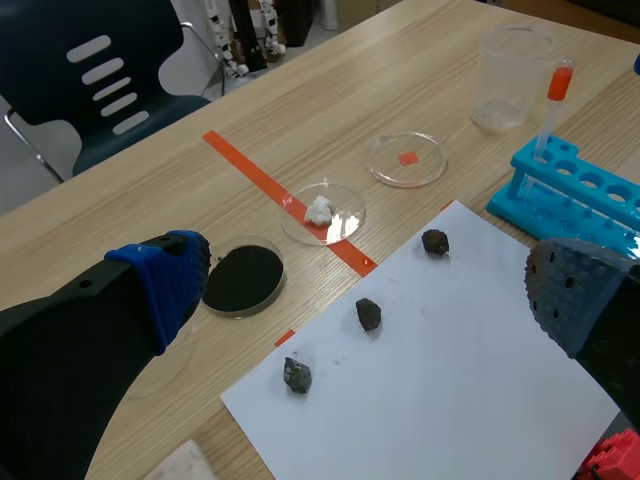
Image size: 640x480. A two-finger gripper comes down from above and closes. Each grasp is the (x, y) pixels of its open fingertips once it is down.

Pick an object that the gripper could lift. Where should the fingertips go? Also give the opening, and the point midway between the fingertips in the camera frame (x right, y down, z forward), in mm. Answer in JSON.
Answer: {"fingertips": [[413, 244], [456, 248]], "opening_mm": 41, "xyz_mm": [106, -1, 378]}

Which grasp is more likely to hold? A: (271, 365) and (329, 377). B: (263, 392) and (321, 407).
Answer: A

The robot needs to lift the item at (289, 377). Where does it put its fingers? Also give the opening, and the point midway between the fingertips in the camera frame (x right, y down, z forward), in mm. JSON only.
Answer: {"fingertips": [[274, 391], [322, 365]], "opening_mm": 43, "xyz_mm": [-20, 105, 314]}

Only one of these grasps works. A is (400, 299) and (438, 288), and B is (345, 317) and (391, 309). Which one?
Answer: B

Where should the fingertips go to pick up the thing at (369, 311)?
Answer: [[345, 319], [392, 311]]

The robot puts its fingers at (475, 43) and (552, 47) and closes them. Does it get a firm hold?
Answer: No

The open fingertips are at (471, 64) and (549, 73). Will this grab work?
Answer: Yes

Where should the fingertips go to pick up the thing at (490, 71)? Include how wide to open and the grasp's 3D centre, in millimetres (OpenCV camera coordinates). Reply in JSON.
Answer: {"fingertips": [[469, 67], [550, 76]], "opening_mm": 90, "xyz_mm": [217, -206, 457]}

